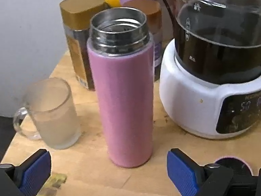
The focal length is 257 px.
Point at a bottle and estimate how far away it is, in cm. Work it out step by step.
Position in the image: (123, 100)
Opposite edges: (95, 87), (153, 87)
Span in the image = 153 - 95 = 58 px
Real span: about 5.8 cm
Distance from the camera = focal length * real span / span in the image = 257 * 5.8 / 58 = 25.7 cm
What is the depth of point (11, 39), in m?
0.88
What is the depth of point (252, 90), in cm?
27.6
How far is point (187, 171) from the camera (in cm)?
10.3
